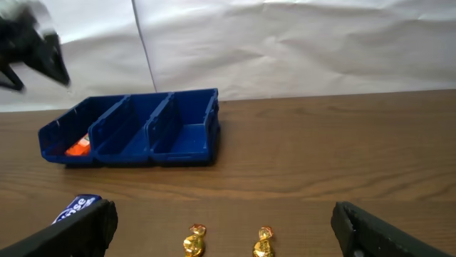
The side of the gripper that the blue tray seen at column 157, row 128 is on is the left.
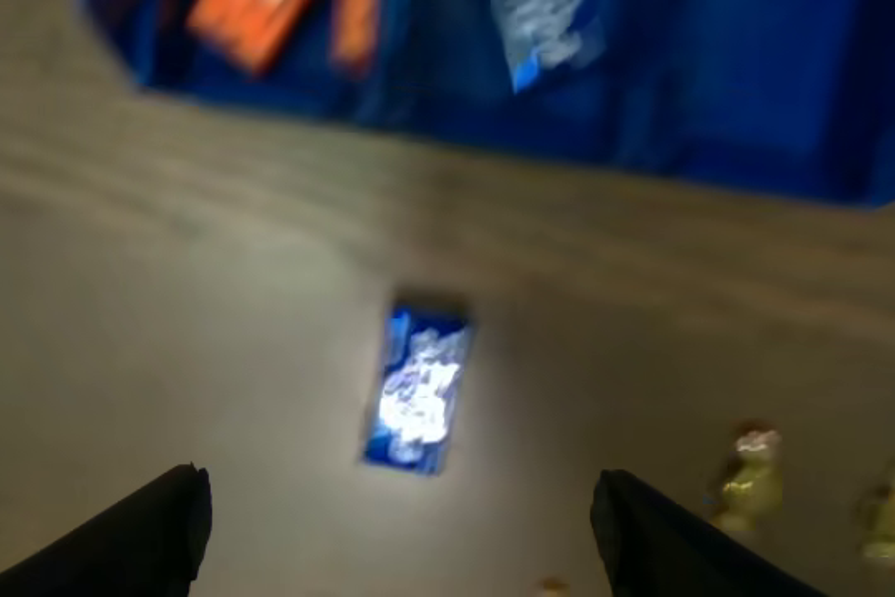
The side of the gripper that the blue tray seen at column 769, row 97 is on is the right.
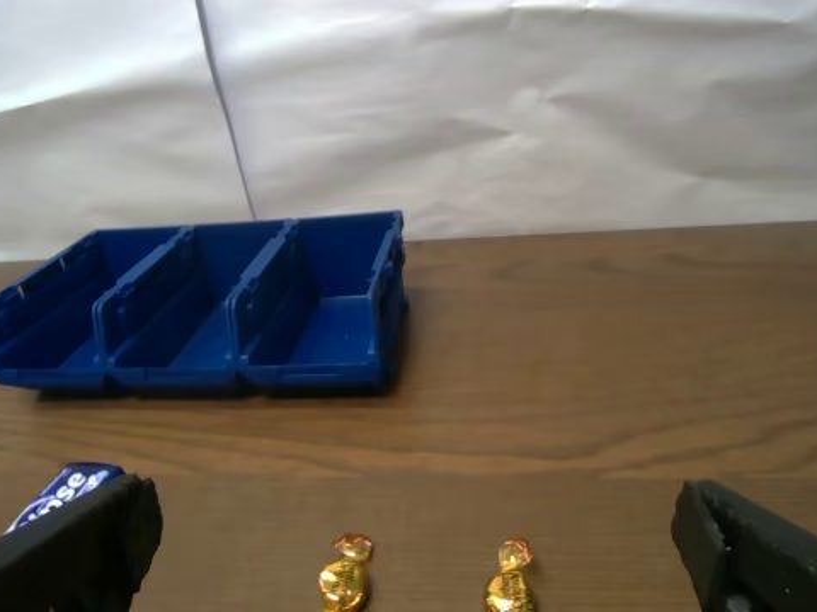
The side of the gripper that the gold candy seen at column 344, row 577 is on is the left.
